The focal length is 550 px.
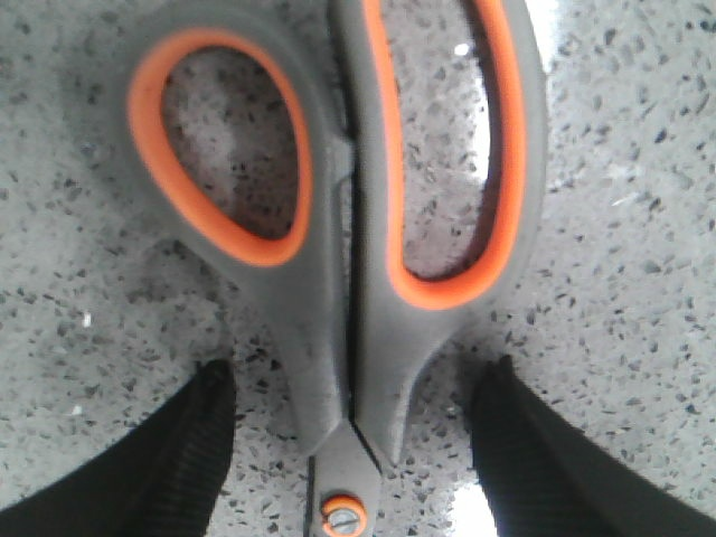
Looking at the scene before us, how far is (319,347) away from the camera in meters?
0.11

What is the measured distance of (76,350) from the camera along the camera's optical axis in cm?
12.4

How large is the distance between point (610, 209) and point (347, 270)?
0.177 ft

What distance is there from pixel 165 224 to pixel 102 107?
0.03 metres

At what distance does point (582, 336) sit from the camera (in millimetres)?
119

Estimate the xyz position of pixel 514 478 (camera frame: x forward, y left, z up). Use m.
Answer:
(0.094, -0.026, -0.039)

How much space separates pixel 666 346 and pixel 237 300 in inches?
3.63

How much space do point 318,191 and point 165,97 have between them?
0.116ft

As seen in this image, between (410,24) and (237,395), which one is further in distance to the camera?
(237,395)

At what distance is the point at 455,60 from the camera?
0.339ft

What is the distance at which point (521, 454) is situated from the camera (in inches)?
3.58

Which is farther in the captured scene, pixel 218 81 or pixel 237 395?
pixel 237 395

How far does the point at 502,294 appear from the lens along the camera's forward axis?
0.12 m

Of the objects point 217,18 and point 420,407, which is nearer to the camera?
point 217,18

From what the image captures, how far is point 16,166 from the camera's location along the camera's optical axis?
11.2 cm

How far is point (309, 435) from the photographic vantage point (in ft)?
0.39

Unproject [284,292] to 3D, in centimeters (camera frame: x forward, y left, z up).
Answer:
(10.7, 1.4, -0.9)

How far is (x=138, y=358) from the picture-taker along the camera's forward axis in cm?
12.4

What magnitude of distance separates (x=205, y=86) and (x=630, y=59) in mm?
79

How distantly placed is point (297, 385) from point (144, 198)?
4.8 centimetres

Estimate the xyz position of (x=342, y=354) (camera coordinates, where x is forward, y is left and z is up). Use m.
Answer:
(0.112, 0.003, -0.022)
